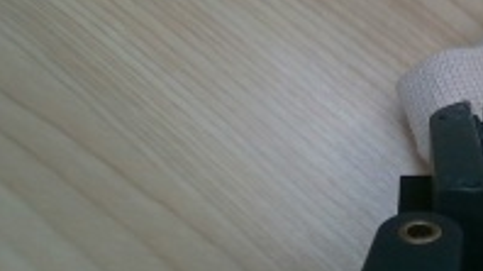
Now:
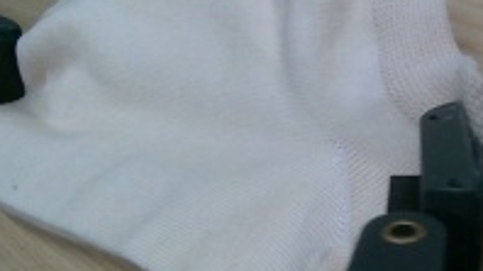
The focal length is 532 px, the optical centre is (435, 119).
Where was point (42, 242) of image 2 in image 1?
out of view
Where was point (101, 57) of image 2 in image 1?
out of view
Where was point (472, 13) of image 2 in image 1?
out of view
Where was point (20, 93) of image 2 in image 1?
out of view
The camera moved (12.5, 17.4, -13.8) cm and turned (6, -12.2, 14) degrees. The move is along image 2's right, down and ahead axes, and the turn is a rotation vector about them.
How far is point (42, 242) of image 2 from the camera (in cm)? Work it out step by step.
In image 1: out of view, so can't triangulate
Estimated depth ≈ 14.9 cm
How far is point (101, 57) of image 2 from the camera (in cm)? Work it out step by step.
In image 1: out of view, so can't triangulate
Estimated depth ≈ 15.8 cm
